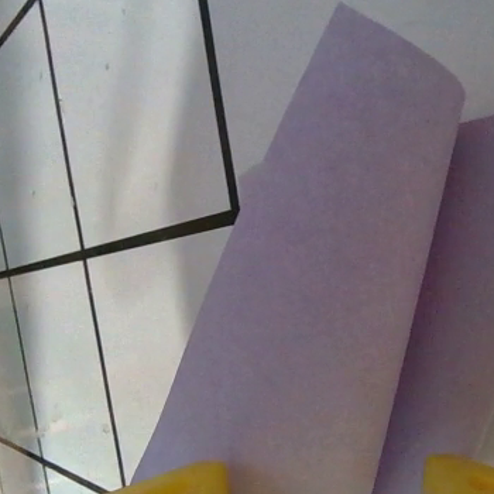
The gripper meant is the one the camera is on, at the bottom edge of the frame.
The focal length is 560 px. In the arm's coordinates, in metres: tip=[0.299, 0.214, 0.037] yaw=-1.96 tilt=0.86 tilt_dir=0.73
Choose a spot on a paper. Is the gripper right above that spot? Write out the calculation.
Paper: pixel (292, 369)
Where the gripper would land: (333, 483)
Offset right in the image ≈ -0.005 m
Offset up in the image ≈ 0.020 m
Image right, in the arm's axes = (cos(yaw), sin(yaw)) = (cos(-1.96), sin(-1.96)) = (-0.379, -0.925)
Image up, in the arm's axes = (-sin(yaw), cos(yaw)) = (0.925, -0.379)
Move = offset right × image right + offset up × image up = -0.005 × (-0.379, -0.925) + 0.020 × (0.925, -0.379) = (0.020, -0.003) m
New position = tip + move = (0.299, 0.214) + (0.020, -0.003) = (0.319, 0.211) m
Distance to move = √(0.020² + (-0.003)²) = 0.02022 m
Lined up (within 0.02 m)? 0.02022 ≥ 0.02, so no
